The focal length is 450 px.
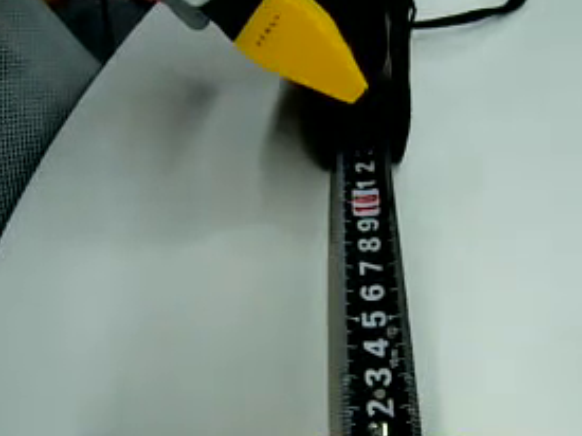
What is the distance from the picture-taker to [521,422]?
12.2cm

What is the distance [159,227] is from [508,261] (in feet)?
0.498

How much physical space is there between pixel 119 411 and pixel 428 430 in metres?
0.113

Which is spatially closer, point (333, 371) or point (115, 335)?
point (333, 371)

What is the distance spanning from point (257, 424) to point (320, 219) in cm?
8.7

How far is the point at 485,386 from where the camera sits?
5.21 inches

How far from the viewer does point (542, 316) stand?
142 millimetres

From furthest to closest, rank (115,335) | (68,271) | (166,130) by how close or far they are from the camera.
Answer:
(166,130), (68,271), (115,335)

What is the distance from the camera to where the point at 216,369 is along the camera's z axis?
156 millimetres

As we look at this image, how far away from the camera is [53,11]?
0.304m

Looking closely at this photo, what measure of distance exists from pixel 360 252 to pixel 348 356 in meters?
0.037

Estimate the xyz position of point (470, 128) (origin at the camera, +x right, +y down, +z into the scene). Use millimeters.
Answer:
(88, -45, 206)

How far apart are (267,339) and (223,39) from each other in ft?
0.741

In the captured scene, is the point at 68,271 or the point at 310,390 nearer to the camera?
the point at 310,390

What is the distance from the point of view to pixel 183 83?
27.4cm

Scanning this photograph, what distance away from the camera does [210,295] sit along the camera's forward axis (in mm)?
175

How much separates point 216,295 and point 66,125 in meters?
0.185

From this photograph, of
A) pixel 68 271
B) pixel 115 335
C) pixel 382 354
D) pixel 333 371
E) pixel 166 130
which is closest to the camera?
pixel 382 354

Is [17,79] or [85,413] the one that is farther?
[17,79]

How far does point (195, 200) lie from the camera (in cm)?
20.8

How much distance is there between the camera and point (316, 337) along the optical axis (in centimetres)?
15.6

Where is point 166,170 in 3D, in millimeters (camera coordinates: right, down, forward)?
(-65, -24, 225)

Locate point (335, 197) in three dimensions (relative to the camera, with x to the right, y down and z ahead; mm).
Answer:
(17, -8, 174)
